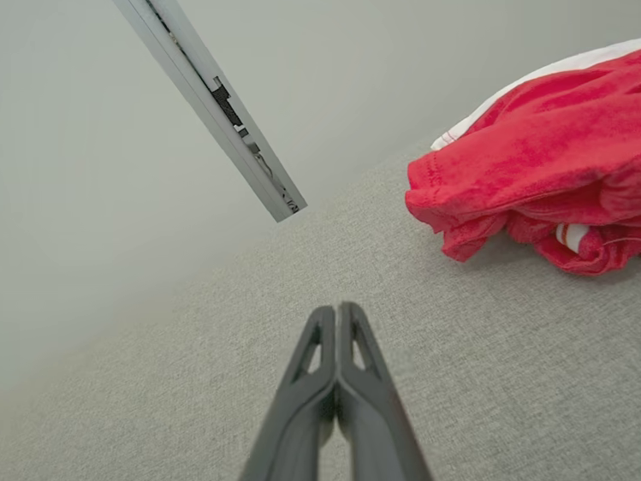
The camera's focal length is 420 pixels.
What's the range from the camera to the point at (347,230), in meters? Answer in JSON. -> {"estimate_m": 0.367}
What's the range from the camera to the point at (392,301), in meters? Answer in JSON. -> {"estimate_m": 0.259}
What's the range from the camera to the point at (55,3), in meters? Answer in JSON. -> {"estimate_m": 0.624}
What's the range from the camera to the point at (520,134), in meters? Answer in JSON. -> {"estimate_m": 0.205}
